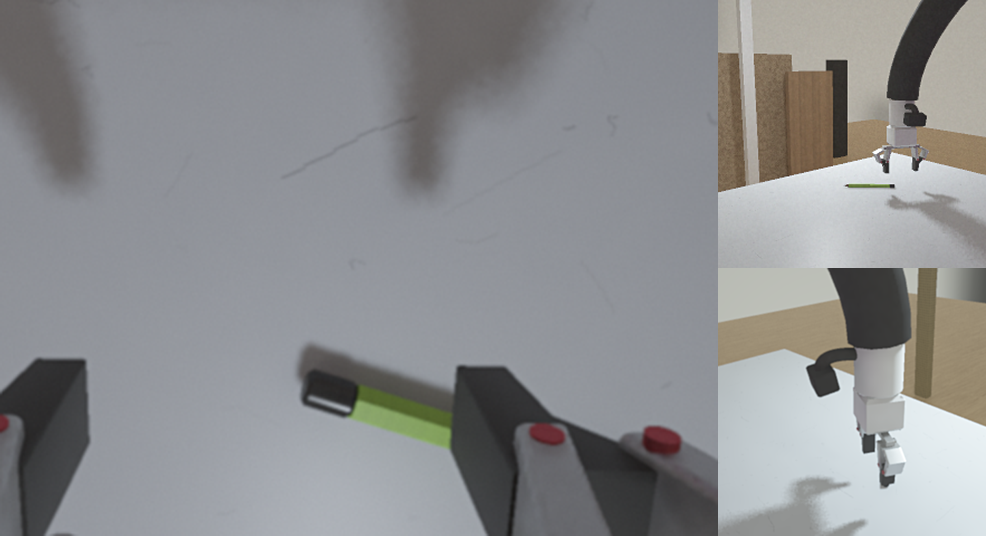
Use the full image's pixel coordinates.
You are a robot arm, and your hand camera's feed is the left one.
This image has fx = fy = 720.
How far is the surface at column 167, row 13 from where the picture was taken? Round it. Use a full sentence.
The surface at column 167, row 13 is at a depth of 0.14 m.
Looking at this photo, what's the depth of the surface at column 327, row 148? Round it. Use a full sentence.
Measured from the camera, the surface at column 327, row 148 is 0.15 m away.
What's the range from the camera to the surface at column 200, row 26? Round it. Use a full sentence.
The distance between the camera and the surface at column 200, row 26 comes out to 0.14 m.
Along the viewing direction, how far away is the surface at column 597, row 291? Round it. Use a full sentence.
Seen from the camera, the surface at column 597, row 291 lies at a depth of 0.17 m.
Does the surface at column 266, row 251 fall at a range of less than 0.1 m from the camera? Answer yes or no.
no
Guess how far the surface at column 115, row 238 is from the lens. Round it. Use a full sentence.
The surface at column 115, row 238 has a depth from the camera of 0.15 m.
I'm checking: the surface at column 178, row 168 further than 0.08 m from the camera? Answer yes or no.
yes
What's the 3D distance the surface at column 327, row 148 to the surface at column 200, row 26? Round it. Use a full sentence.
Going straight from the surface at column 327, row 148 to the surface at column 200, row 26 covers 0.04 m.
